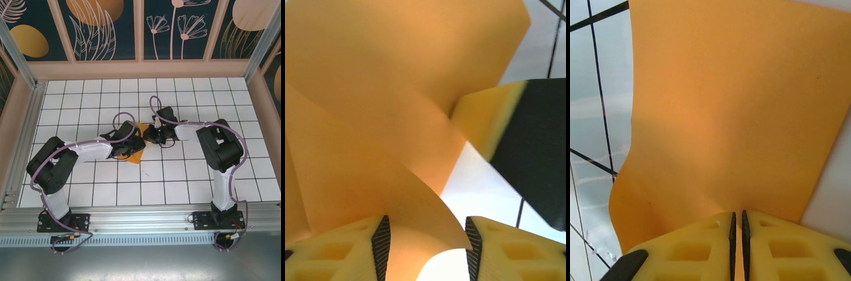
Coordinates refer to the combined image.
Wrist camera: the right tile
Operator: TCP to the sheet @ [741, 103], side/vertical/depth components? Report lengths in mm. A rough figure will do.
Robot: 0 mm to the right, 42 mm up, 13 mm forward
